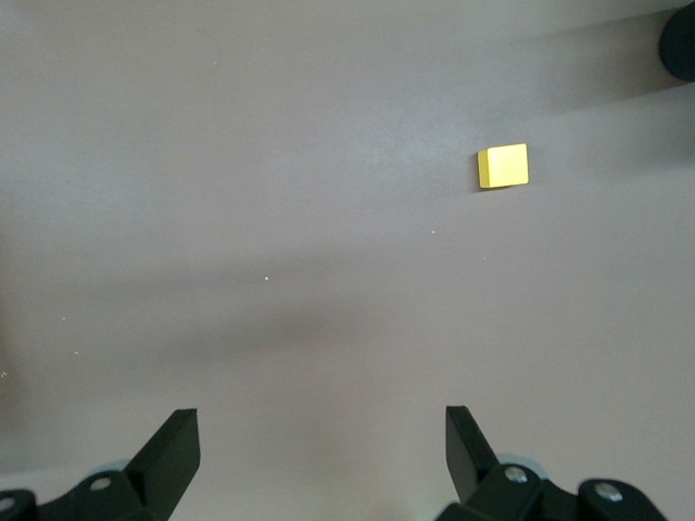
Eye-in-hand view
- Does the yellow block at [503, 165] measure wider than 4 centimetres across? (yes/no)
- yes
